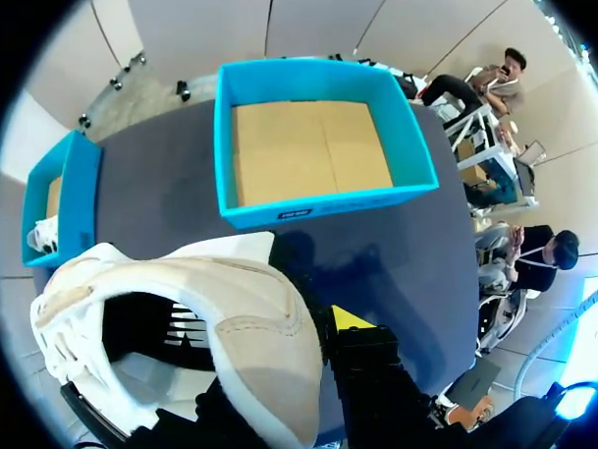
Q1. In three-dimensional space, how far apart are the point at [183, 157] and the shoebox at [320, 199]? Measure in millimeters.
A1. Looks like 333 millimeters.

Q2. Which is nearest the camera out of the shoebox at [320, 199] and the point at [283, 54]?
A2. Should be the shoebox at [320, 199].

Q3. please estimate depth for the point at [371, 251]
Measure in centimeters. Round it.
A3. Its depth is about 43 centimeters.

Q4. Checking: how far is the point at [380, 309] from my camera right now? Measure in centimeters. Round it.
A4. The camera is 41 centimeters from the point at [380, 309].

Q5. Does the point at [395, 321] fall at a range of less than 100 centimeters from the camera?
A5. Yes.

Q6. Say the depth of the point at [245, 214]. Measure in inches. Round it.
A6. About 11 inches from the camera.

